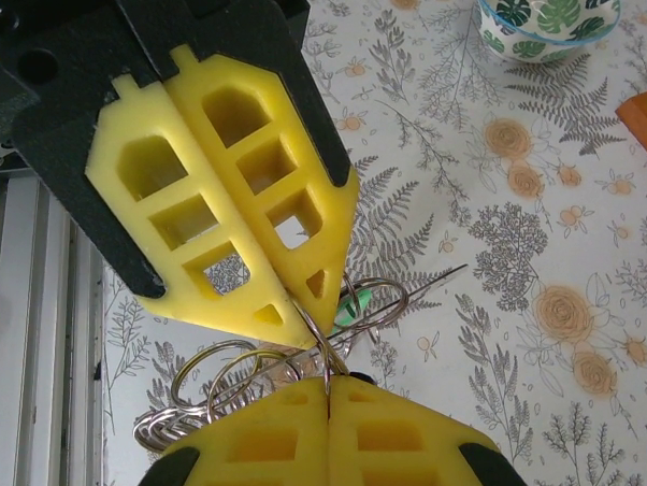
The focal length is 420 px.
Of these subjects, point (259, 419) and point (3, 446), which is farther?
point (3, 446)

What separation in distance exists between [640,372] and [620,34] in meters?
0.325

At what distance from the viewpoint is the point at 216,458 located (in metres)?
0.061

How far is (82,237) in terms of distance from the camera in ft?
0.972

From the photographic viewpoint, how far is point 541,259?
0.307 m

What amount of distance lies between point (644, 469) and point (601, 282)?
0.393ft

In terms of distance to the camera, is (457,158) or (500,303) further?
(457,158)

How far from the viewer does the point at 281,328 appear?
3.52 inches

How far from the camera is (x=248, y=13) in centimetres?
7.7

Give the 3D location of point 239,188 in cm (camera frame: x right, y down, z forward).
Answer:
(-1.6, -1.1, 8.2)

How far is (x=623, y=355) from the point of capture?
28.5cm

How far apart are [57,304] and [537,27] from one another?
0.460 metres

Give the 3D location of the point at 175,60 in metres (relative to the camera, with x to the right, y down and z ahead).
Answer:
(-0.026, -0.033, 0.074)

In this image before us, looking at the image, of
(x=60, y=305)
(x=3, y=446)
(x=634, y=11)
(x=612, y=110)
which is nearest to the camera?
(x=3, y=446)

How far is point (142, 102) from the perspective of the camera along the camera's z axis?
7.3 cm

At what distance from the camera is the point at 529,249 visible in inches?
12.19

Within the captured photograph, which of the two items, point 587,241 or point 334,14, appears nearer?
point 587,241

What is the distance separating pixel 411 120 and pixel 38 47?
12.18 inches

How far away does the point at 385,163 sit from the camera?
329mm

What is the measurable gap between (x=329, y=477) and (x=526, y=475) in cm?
25.5

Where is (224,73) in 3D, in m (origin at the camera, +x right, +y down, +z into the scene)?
(-0.019, -0.032, 0.077)

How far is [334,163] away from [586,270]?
29.3 cm

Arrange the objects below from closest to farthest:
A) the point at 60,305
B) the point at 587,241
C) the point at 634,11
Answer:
1. the point at 60,305
2. the point at 587,241
3. the point at 634,11
